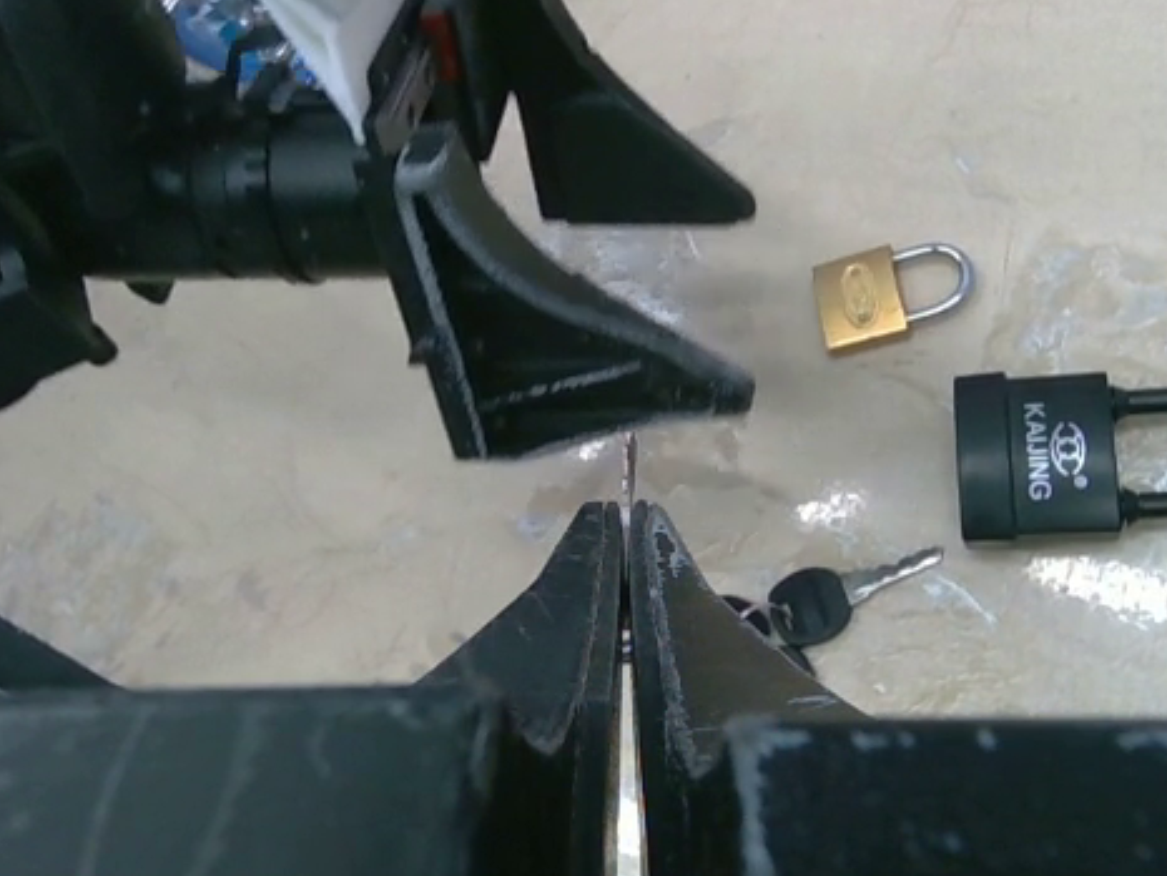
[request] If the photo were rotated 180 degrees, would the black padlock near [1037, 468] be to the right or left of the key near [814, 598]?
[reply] Left
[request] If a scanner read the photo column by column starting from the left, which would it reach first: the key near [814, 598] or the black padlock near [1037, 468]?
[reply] The key
